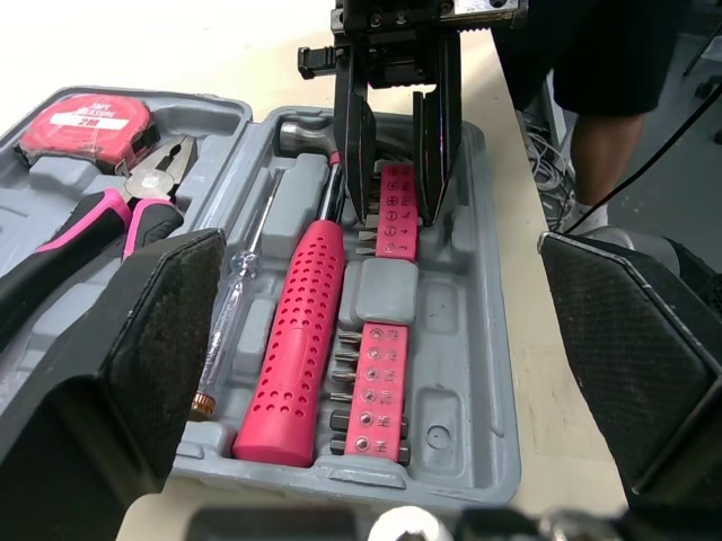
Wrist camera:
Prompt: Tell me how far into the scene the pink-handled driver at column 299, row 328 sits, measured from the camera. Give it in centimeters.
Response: 16.0 cm

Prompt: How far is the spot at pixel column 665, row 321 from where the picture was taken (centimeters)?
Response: 6.1 cm

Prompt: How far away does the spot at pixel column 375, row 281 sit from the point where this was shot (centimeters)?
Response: 17.0 cm

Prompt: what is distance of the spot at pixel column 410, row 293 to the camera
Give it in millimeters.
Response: 167 mm

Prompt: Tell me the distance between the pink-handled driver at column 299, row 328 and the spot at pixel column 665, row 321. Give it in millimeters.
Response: 119 mm

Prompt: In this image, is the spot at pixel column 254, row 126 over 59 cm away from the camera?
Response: nope

